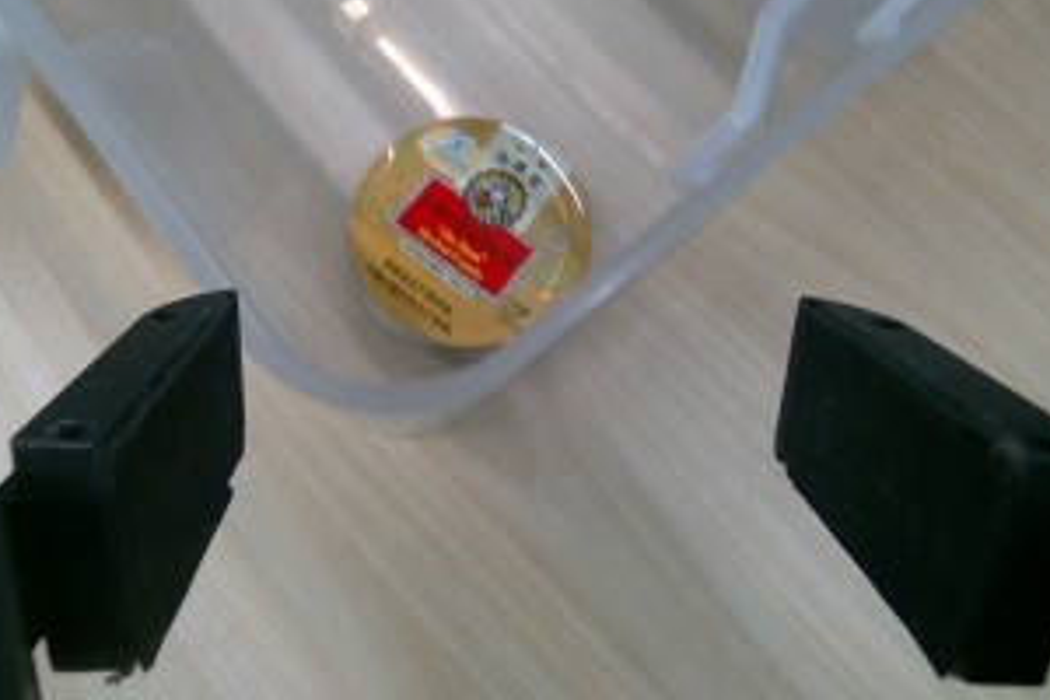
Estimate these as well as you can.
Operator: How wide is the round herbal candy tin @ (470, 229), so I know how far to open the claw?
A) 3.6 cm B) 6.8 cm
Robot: B
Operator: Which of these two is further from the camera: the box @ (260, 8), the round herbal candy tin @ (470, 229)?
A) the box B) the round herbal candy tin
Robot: A
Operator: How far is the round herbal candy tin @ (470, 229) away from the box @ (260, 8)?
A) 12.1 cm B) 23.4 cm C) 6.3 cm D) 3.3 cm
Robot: A
